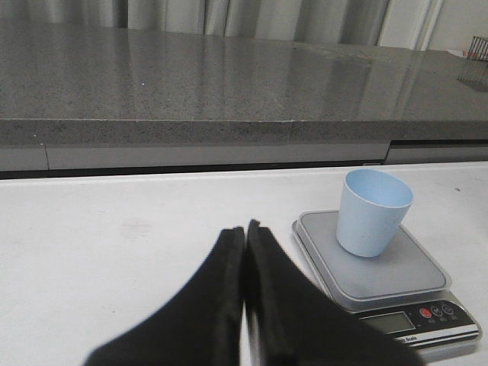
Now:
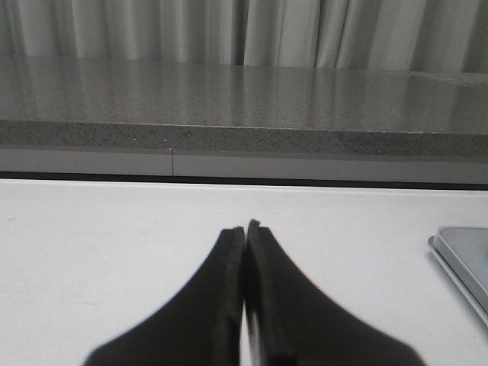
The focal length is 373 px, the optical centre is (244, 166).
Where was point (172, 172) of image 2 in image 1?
[47, 166]
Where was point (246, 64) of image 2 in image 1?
[131, 27]
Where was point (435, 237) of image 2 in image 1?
[297, 223]
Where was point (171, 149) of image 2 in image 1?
[43, 144]
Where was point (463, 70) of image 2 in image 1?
[339, 40]
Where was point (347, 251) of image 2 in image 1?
hidden
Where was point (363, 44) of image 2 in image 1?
[250, 12]
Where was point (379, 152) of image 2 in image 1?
[256, 139]
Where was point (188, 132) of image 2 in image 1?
[61, 126]
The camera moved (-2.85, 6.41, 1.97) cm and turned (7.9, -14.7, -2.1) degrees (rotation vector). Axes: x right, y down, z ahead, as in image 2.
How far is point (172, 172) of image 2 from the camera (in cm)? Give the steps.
Same point in image 1: (47, 166)
Lens distortion: small
With the camera's turn undone = (47, 166) rotated by (-7.9, 14.7, 2.1) degrees = (155, 211)
Parallax in y = 211 - 172 = 39 px
Pixels from centre = 211 - 166 = 45 px
Depth = (focal length * move down - pixels from centre * move ahead) / parallax = (373 * 6.41 - 45 * 1.97) / 39 = (2390.93 - 88.65) / 39 = 2302.28 / 39 = 59.0 cm
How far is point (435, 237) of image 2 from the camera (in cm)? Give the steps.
Same point in image 1: (297, 223)
Lens distortion: small
With the camera's turn undone = (297, 223) rotated by (-7.9, 14.7, 2.1) degrees = (401, 288)
Parallax in y = 288 - 237 = 51 px
Pixels from centre = 288 - 166 = 122 px
Depth = (focal length * move down - pixels from centre * move ahead) / parallax = (373 * 6.41 - 122 * 1.97) / 51 = (2390.93 - 240.34) / 51 = 2150.59 / 51 = 42.2 cm
